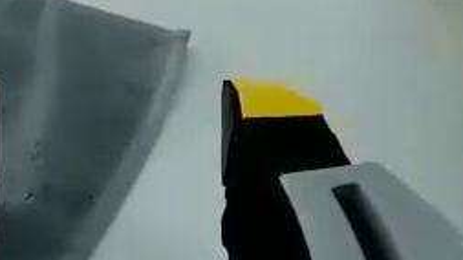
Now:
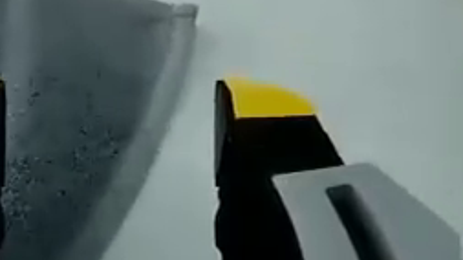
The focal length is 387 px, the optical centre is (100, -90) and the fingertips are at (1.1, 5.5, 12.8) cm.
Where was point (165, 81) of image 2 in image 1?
[160, 93]
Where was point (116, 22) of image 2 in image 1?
[123, 45]
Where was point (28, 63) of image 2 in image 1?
[52, 79]
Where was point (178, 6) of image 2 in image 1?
[175, 31]
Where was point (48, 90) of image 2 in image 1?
[64, 103]
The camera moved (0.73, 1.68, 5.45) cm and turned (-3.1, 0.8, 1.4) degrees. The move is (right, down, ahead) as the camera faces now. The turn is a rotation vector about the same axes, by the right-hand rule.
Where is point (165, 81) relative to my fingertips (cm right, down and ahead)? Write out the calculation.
Match in image 1: (160, 93)
Lens distortion: too large to triangulate
Depth by eye ≈ 17.4 cm
Right of the camera ≈ 3.2 cm
Down from the camera ≈ 8.4 cm
From the fingertips = (right, down, depth) - fingertips = (3.2, 8.4, 17.4) - (1.1, 5.5, 12.8) = (2.1, 2.9, 4.6) cm
Between the fingers? no
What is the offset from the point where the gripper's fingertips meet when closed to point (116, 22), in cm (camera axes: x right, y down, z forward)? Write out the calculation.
Match in image 1: (123, 45)
Lens distortion: small
Corrected for the turn = (123, 45) rotated by (3.1, -0.8, -1.4) degrees = (120, 21)
Disparity in x = 120 - 116 = 4 px, too small to triangulate
Depth by eye ≈ 20.8 cm
Right of the camera ≈ 0.9 cm
Down from the camera ≈ 6.2 cm
From the fingertips = (right, down, depth) - fingertips = (0.9, 6.2, 20.8) - (1.1, 5.5, 12.8) = (-0.2, 0.7, 8.0) cm
Between the fingers? no
